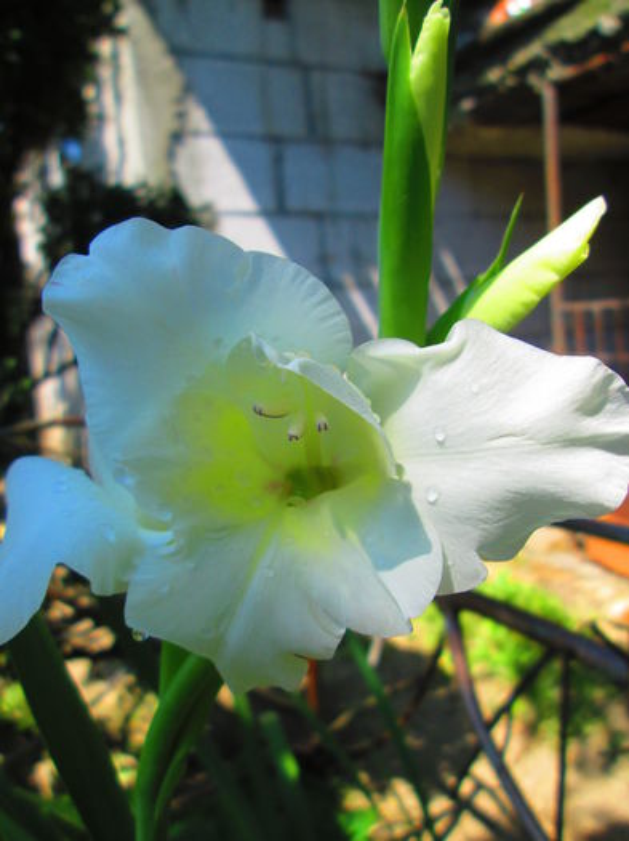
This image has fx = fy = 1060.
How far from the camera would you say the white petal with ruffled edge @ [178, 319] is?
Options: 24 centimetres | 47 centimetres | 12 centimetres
24 centimetres
